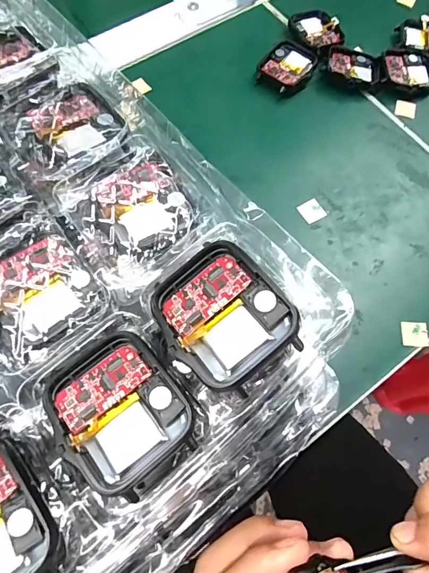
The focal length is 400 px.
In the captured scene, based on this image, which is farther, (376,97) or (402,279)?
(376,97)

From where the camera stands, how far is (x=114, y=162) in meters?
0.17

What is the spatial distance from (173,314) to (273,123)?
8.72 inches

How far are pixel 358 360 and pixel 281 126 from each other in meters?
0.18

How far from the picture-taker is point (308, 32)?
332 millimetres

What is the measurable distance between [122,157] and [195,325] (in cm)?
8.0

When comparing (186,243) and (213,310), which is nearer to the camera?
(213,310)

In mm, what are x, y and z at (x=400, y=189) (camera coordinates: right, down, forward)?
(133, -69, 286)

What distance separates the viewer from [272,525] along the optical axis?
0.561 feet

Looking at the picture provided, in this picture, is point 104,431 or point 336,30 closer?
point 104,431

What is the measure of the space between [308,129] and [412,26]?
14.1cm

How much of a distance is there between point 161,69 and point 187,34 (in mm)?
45

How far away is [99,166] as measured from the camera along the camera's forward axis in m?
0.16

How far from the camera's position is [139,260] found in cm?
15.3

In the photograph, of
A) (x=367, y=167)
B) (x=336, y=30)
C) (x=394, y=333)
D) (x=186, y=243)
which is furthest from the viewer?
(x=336, y=30)

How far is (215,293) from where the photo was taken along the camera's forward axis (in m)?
0.14

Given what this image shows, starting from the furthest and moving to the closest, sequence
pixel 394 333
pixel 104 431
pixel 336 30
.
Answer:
pixel 336 30
pixel 394 333
pixel 104 431

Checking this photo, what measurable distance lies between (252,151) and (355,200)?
0.08m

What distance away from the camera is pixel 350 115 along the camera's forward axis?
305mm

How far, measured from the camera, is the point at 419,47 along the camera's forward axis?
33.2 cm

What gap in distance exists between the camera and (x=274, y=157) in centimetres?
29.3

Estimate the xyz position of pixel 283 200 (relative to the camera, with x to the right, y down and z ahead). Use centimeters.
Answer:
(4.9, -6.1, 28.1)

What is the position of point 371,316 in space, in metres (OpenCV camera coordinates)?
(0.098, 0.019, 0.251)
